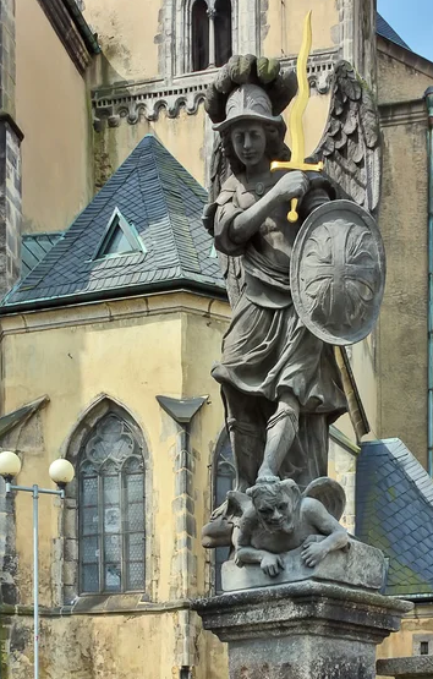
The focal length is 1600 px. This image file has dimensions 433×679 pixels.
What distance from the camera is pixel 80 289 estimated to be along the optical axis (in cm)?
2171

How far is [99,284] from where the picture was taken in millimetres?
21628

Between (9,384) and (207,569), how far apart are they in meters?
3.89

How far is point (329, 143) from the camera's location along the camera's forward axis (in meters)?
8.43

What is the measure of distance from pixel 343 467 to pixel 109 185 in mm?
5740

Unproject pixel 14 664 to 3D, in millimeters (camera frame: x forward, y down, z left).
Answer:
(20289, 4118, 2562)

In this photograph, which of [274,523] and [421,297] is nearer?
[274,523]

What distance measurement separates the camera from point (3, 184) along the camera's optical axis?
23803mm

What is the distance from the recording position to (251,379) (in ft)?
23.4

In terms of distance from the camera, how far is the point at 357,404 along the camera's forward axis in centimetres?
2415

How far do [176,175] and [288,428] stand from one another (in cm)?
1772

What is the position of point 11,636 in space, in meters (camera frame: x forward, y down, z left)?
(20.35, 3.77, 2.60)

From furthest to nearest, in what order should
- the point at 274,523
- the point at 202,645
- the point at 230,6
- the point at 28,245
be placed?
the point at 230,6
the point at 28,245
the point at 202,645
the point at 274,523

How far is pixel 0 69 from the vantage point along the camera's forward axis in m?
24.6

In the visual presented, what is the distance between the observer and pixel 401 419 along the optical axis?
30430mm

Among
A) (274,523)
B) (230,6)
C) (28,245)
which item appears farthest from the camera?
(230,6)

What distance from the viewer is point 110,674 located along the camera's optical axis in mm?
20192

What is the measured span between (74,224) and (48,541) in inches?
210

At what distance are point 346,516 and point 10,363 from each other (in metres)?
5.10

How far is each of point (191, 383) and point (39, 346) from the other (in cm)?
235

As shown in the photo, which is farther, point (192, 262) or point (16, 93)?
point (16, 93)

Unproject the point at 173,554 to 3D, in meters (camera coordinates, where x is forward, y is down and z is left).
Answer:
(20.03, 2.69, 0.54)

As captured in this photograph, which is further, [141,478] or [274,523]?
[141,478]
